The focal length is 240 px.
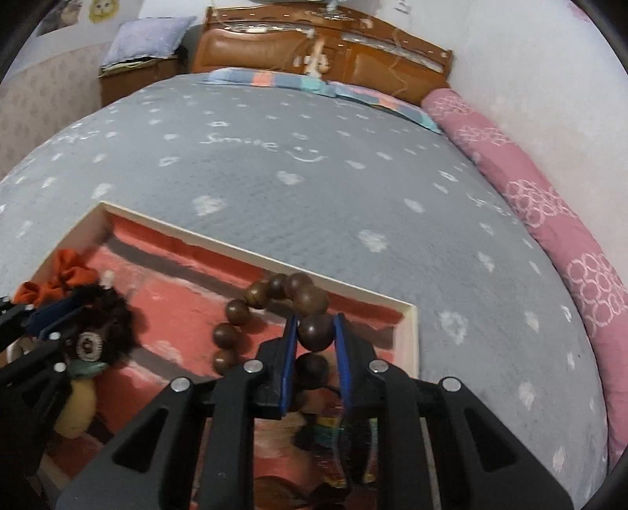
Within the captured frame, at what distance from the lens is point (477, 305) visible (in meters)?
0.239

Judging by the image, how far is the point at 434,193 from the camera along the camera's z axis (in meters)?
0.430

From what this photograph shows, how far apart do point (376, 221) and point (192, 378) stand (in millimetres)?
274

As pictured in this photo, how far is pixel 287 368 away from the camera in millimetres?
75

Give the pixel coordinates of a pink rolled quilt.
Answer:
(550,204)

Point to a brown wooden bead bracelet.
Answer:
[274, 294]

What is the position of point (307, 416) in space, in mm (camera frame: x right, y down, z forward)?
(-4, 89, 114)

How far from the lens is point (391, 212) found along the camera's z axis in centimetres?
33.4

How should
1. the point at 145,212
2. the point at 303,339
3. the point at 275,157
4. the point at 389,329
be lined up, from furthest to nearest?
1. the point at 275,157
2. the point at 145,212
3. the point at 389,329
4. the point at 303,339

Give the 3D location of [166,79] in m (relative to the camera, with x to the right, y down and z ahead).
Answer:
(-0.971, -1.167, 1.027)

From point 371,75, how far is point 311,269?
1.553 metres

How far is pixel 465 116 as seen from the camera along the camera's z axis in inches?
36.56

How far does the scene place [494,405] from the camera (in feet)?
0.498

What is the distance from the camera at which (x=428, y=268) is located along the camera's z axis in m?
0.266

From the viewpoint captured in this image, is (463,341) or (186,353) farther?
(463,341)

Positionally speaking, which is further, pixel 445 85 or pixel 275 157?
pixel 445 85

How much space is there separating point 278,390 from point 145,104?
0.944 metres

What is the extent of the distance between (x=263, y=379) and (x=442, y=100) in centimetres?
158.3

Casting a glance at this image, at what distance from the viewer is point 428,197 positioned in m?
0.407
